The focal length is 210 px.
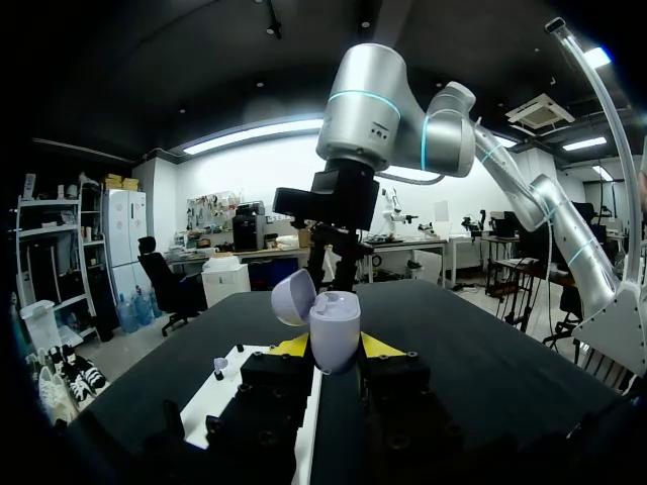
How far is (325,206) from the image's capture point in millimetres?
216

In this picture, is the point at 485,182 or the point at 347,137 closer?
the point at 347,137

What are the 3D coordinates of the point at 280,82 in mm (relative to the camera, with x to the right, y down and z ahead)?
(-819, -2442, 2211)

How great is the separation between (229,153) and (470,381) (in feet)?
12.87

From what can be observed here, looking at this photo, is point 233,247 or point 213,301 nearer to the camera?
point 213,301

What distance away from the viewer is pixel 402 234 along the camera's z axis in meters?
2.87

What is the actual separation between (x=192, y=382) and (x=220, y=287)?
2.04m

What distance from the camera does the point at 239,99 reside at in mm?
2336

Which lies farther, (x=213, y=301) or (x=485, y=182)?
(x=485, y=182)

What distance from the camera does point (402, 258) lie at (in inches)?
126.35

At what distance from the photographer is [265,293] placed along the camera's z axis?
0.67 metres

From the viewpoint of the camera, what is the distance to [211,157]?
2.99 meters

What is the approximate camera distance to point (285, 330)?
1.318ft

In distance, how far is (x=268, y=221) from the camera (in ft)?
9.74

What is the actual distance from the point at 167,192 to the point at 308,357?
4158mm

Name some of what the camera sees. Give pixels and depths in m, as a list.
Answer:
- case (334,331): 0.099 m

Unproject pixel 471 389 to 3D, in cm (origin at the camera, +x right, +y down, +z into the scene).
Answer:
(16.1, 16.3, 18.2)

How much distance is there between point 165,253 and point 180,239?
0.46m
